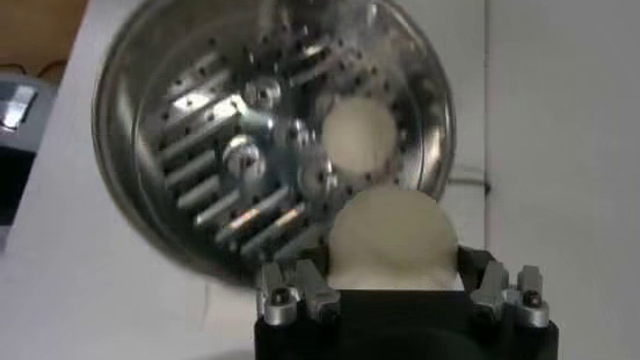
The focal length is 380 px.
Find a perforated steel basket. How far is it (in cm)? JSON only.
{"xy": [267, 38], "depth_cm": 38.8}
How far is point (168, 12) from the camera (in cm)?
32.7
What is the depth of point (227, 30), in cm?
37.7
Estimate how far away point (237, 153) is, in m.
0.36
